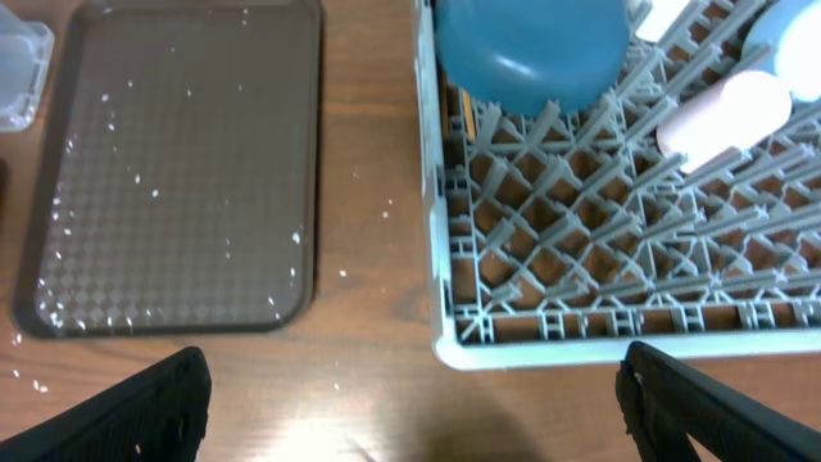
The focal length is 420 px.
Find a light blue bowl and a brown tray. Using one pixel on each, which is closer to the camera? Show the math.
Light blue bowl: pixel (531, 51), depth ~ 36.5 cm
Brown tray: pixel (169, 249), depth ~ 42.8 cm
Comparison: 36.5 < 42.8
Closer: light blue bowl
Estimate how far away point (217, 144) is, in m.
0.458
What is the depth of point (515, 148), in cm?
43.5
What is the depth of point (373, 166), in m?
0.453
